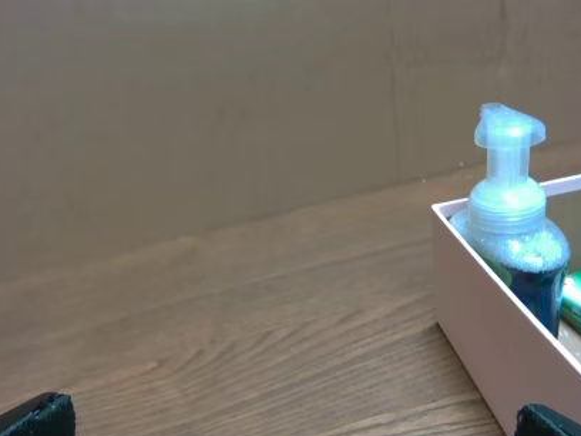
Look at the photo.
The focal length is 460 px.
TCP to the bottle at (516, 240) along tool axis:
6.6 in
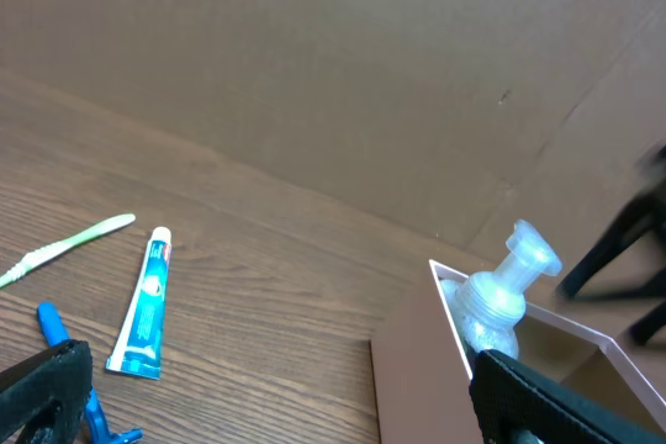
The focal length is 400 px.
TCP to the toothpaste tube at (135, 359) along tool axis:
4.8 in
